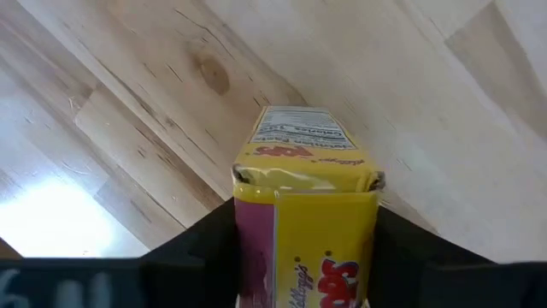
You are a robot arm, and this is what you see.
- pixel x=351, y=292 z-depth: 8cm
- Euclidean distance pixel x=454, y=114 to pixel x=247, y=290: 17cm
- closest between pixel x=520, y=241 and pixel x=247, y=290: pixel x=247, y=290
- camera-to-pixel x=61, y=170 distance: 23cm
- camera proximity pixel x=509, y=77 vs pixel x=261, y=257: pixel x=261, y=257
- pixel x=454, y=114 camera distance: 17cm
